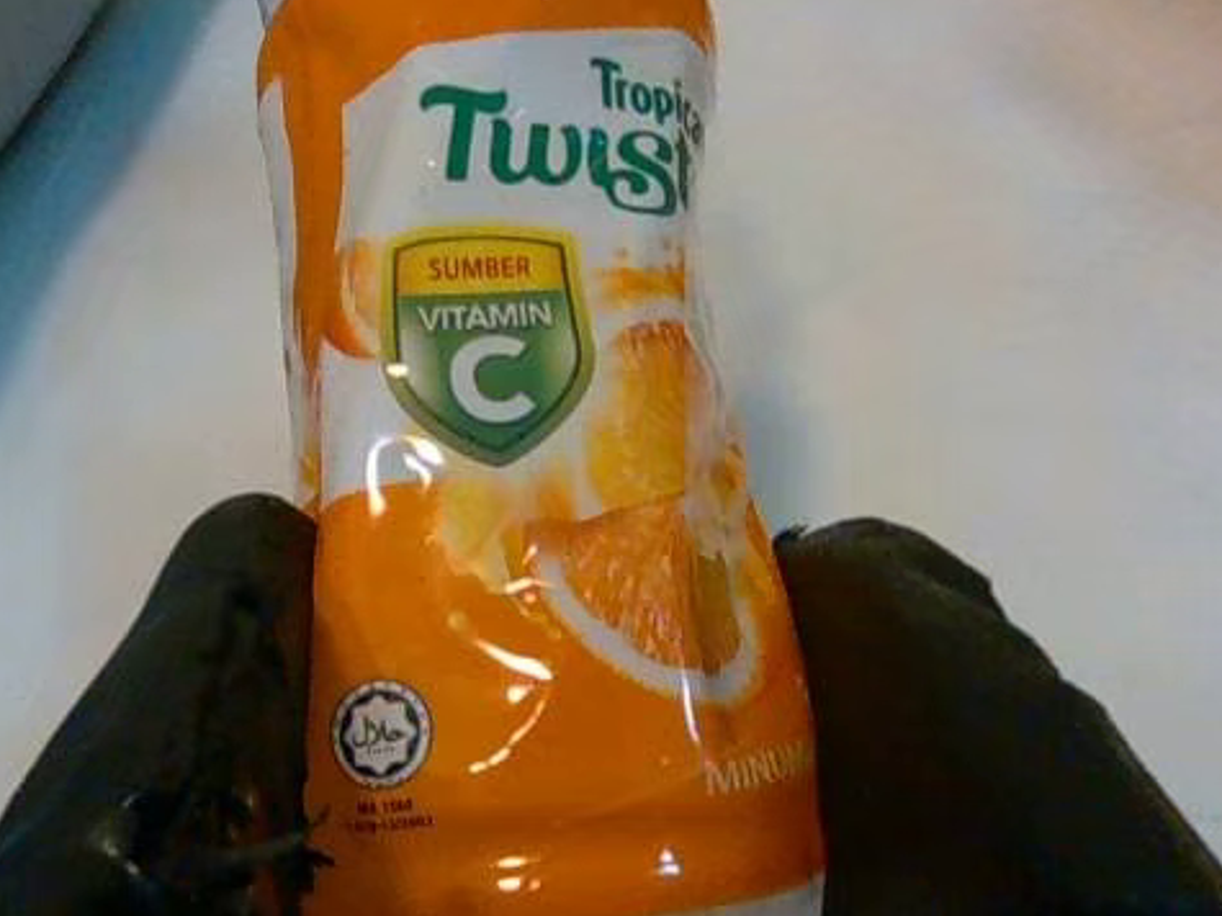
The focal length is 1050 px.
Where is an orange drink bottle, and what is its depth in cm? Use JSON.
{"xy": [531, 448], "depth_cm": 8.6}
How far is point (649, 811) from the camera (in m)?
0.075
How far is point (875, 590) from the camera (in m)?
0.080
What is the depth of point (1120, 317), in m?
0.186
